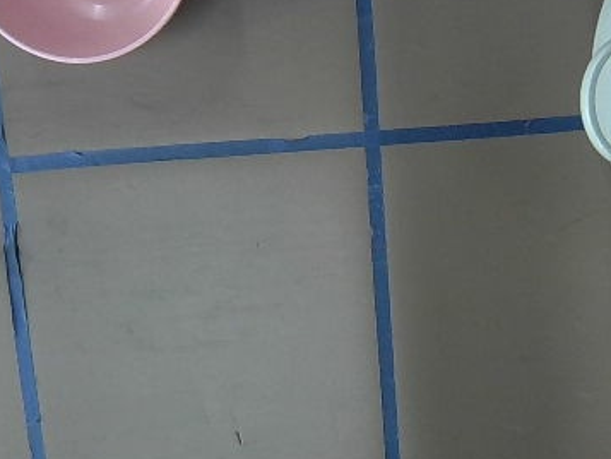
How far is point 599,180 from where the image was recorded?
0.498m

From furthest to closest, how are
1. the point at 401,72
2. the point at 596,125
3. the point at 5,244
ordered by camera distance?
1. the point at 5,244
2. the point at 401,72
3. the point at 596,125

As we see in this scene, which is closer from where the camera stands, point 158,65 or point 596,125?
point 596,125

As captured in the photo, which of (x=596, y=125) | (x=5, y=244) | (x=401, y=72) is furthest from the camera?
(x=5, y=244)

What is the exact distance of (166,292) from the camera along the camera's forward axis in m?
0.528

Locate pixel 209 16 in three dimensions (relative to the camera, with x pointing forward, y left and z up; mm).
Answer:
(500, 60, 134)

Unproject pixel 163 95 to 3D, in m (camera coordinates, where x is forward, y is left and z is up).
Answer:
(0.509, 0.090, 0.086)

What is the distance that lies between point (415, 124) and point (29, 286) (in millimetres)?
275

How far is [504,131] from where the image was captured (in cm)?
49.8

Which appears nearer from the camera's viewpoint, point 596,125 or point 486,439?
point 596,125

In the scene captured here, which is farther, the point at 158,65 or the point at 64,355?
the point at 64,355

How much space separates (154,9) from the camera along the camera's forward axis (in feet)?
1.573

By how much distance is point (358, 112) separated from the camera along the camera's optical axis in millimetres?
503

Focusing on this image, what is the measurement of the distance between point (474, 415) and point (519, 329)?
0.214 ft

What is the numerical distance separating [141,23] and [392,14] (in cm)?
15.4

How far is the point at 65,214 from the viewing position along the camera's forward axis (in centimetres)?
52.5

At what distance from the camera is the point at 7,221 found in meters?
0.529

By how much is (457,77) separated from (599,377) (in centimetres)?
21.9

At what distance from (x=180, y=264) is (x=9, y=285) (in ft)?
0.378

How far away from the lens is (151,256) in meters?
0.526

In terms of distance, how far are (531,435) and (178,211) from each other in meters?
0.278

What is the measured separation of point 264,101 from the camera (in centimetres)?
50.6

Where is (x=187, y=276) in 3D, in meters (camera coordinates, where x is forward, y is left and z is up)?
(0.526, 0.077, -0.031)
